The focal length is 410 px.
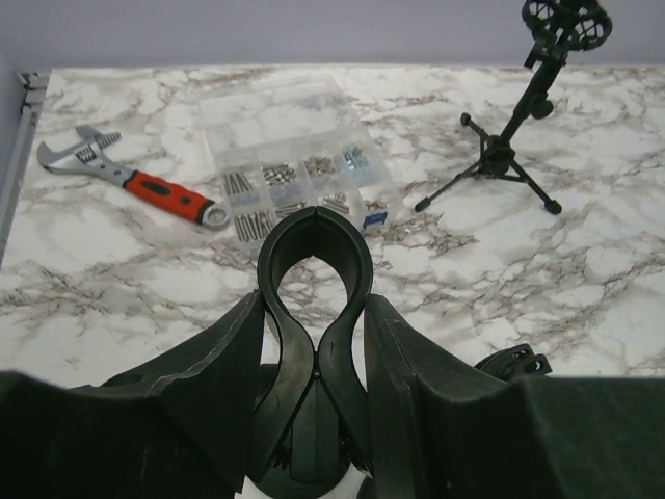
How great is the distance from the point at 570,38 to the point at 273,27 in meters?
0.39

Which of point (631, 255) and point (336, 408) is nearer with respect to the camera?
point (336, 408)

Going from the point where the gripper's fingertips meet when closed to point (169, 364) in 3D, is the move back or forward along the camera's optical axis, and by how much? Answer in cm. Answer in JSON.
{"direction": "back", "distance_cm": 6.5}

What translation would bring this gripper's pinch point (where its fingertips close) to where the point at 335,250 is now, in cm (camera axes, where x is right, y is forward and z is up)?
(0.6, 2.9, 2.1)

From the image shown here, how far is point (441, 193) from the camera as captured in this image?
0.52 meters

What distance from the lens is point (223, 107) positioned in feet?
1.88

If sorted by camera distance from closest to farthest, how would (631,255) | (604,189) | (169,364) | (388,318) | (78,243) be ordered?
(169,364)
(388,318)
(78,243)
(631,255)
(604,189)

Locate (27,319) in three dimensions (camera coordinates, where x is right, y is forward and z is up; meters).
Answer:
(-0.314, 0.411, -0.067)

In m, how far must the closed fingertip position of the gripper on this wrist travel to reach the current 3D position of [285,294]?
0.31

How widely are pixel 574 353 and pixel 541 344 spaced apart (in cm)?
3.8

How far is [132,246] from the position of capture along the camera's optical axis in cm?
46.0

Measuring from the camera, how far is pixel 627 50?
27.94 inches

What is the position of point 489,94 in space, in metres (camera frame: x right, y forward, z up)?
(0.249, 0.651, 0.258)

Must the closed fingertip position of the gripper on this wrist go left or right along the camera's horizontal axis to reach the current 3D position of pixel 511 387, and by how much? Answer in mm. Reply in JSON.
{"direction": "right", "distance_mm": 21}

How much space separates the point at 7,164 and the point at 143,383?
1.933 ft

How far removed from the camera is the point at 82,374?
392 millimetres

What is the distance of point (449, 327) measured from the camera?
457 millimetres

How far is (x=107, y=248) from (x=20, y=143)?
216mm

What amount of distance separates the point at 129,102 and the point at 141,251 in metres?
0.24

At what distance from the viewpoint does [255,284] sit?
0.46 metres

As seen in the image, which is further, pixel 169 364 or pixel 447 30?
pixel 447 30

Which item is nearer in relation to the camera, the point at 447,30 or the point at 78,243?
the point at 78,243

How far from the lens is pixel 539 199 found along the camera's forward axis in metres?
0.56

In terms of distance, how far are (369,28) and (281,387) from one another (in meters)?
0.61

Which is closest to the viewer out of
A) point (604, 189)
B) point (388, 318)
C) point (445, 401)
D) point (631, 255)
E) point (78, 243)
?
point (445, 401)

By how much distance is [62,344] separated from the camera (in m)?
0.40

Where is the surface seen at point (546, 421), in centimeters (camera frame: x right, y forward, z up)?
(1.6, 3.1, -1.3)
